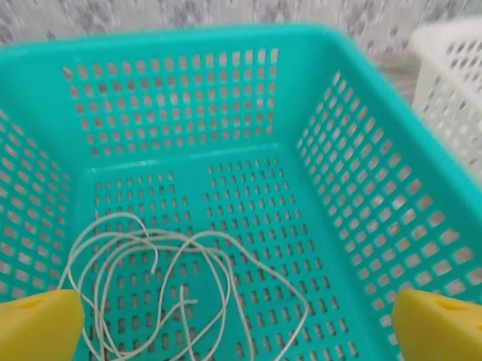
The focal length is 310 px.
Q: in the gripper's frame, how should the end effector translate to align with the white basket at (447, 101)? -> Right: 0.153 m; up: 0.034 m.
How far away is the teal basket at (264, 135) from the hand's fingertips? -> About 0.230 m.
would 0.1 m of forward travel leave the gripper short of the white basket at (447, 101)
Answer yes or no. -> Yes.
